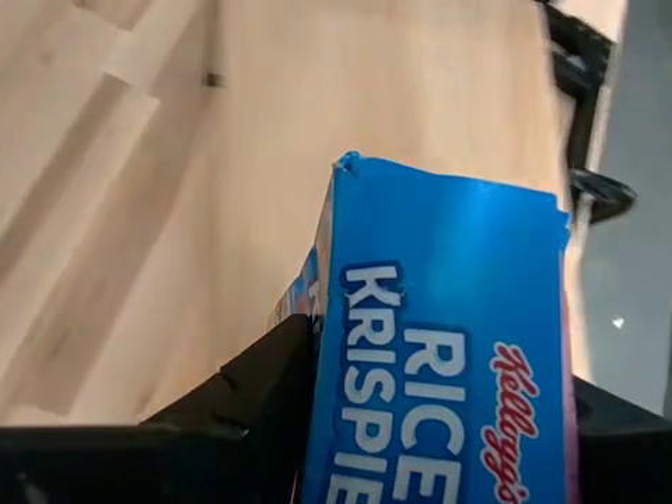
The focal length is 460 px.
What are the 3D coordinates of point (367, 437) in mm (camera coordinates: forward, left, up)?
(63, -4, -26)

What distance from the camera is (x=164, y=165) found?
1.119ft

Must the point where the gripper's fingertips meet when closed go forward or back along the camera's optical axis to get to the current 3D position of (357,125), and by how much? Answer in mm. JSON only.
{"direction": "forward", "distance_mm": 119}

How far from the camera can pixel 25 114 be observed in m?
0.32

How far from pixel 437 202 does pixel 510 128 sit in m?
0.21

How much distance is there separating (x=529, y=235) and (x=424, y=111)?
188 mm

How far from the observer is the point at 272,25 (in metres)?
0.23

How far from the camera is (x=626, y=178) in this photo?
1.73 metres

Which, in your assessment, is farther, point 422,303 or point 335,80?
point 335,80

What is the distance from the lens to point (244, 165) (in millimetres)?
206

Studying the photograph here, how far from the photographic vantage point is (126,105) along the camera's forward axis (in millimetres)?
341

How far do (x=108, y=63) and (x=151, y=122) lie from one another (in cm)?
5.5

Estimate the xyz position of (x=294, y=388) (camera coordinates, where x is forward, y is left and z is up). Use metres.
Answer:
(0.081, 0.007, -0.024)

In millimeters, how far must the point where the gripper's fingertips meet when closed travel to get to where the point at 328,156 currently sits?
129

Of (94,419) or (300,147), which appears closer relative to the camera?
(300,147)

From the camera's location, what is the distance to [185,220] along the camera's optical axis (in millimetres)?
338

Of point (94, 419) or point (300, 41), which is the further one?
point (94, 419)

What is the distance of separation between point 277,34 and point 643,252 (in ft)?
6.14

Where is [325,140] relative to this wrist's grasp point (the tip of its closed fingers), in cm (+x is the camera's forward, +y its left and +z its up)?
(11.2, 1.6, 7.3)

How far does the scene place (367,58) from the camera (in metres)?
0.24

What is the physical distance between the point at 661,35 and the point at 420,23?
2.36 m

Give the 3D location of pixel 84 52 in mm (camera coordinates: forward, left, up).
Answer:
(339, 189, 150)

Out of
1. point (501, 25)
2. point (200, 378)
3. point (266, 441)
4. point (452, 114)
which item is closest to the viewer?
point (266, 441)

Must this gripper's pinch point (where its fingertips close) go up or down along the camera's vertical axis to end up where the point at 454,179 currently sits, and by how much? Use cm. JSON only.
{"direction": "up", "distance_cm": 3.1}

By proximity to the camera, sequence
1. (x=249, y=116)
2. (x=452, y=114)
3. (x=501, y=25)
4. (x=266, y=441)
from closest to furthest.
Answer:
(x=266, y=441) → (x=249, y=116) → (x=452, y=114) → (x=501, y=25)

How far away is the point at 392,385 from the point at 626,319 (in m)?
1.84

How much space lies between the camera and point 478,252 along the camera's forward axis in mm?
70
